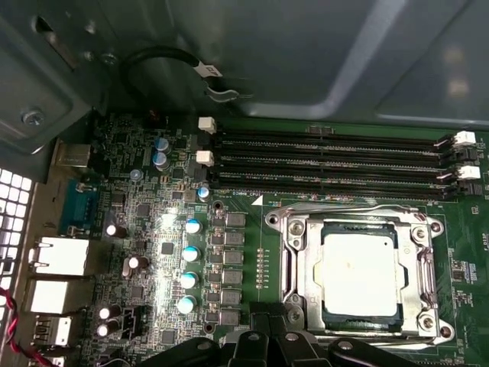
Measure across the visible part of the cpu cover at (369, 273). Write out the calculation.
Actual span ≈ 8.4 cm
Edge pixels: (280, 272), (434, 275)
Span in pixels = √((434 - 280)² + (275 - 272)²) = 154 px
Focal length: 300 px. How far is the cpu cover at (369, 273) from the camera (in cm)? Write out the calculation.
Distance from the camera = focal length × actual span / span in pixels = 300 × 8.4 / 154 = 16.4 cm
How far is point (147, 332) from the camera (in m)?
0.160
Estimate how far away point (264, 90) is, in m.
0.170
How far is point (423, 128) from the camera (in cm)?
18.6
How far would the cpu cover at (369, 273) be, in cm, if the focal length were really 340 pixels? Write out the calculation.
Distance from the camera = focal length × actual span / span in pixels = 340 × 8.4 / 154 = 18.5 cm
